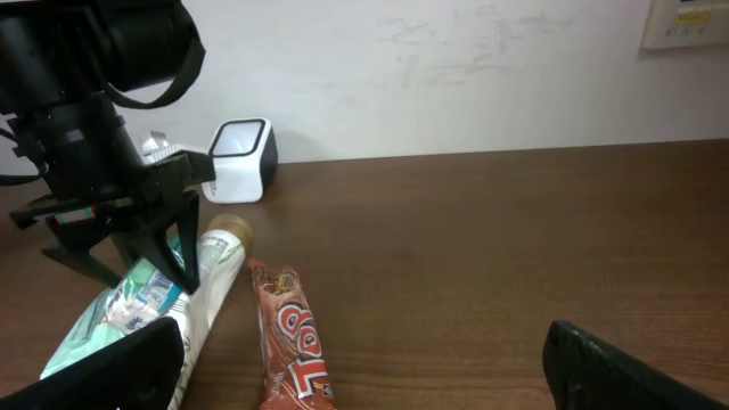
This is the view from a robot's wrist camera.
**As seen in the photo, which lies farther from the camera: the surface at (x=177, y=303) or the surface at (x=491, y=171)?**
surface at (x=491, y=171)

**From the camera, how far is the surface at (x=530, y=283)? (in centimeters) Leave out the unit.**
33.6

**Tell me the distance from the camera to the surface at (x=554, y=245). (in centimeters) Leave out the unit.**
38.0

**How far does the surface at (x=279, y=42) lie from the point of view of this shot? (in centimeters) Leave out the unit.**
55.5

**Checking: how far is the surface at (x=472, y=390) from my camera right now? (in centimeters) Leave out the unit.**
25.3

